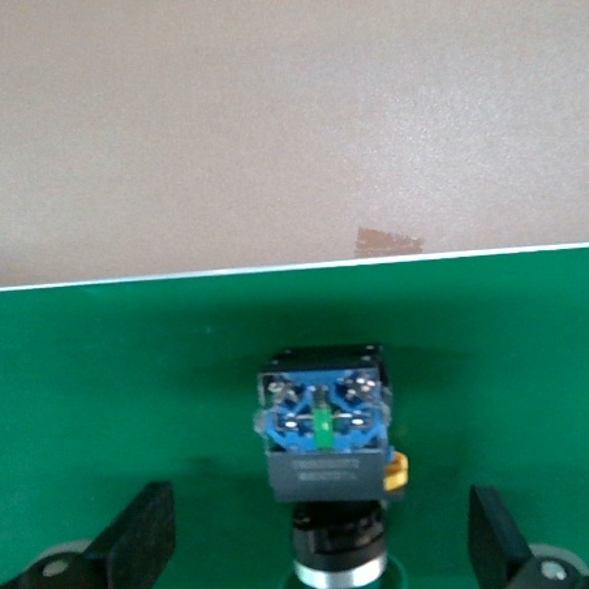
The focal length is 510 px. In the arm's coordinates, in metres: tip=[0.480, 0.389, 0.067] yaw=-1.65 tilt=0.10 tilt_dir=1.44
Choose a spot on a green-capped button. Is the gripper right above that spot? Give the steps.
Green-capped button: at (327, 455)
Where the gripper would land: (325, 498)
Error right in the image ~ 0.004 m
Error up in the image ~ 0.021 m
Image right, in the arm's axes = (cos(yaw), sin(yaw)) = (cos(-1.65), sin(-1.65)) = (-0.079, -0.997)
Image up, in the arm's axes = (-sin(yaw), cos(yaw)) = (0.997, -0.079)
Move = error right * image right + error up * image up = 0.004 * (-0.079, -0.997) + 0.021 * (0.997, -0.079) = (0.021, -0.006) m
Goal = tip + move = (0.480, 0.389) + (0.021, -0.006) = (0.501, 0.383) m
Distance to move = sqrt(0.021**2 + (-0.006)**2) = 0.022 m
Lined up (within 0.02 m)? 0.022 >= 0.02, so no
